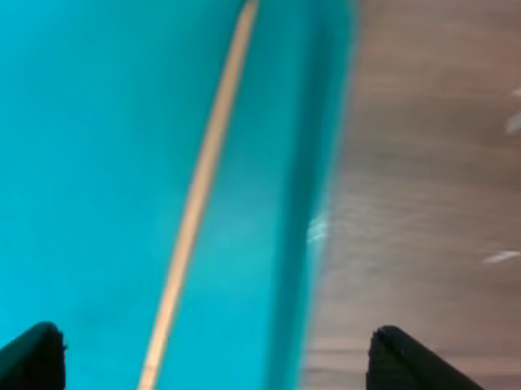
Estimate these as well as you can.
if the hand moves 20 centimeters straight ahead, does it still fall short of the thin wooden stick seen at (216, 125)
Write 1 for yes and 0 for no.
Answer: 0
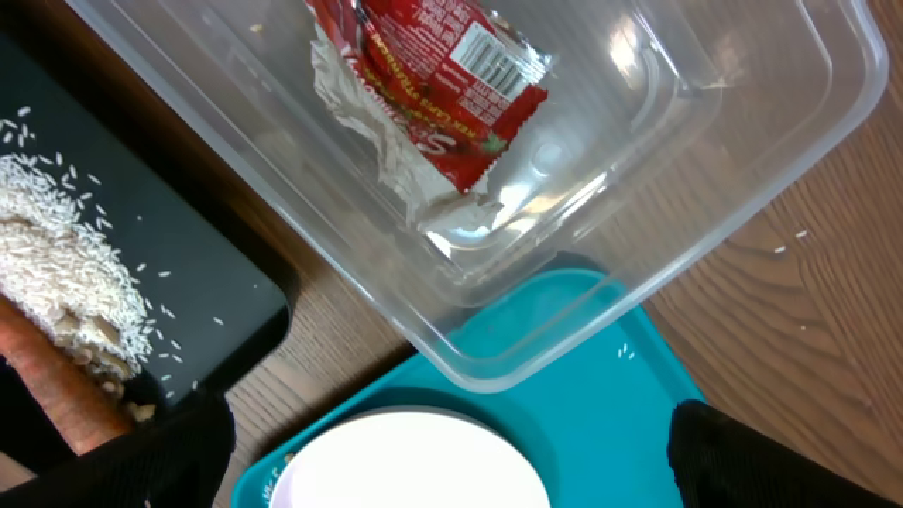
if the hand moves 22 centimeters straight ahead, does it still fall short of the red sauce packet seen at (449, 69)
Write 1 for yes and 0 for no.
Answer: 0
